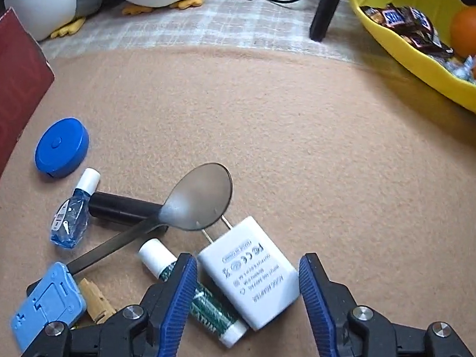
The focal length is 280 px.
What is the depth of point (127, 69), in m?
0.221
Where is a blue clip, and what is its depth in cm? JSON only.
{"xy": [56, 299], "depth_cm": 12.3}
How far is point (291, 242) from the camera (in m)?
0.153
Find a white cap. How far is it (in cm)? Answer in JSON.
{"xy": [155, 254], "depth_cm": 13.5}
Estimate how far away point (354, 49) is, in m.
0.226
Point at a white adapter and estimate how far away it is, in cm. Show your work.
Position in the image: (249, 268)
Edge pixels: (222, 235), (283, 310)
Size in the image = √((283 − 222)² + (310 − 235)²) = 97 px
Real size ≈ 4.6 cm
Depth = focal length × real size ÷ size in the image = 280 × 4.6 ÷ 97 = 13.3 cm
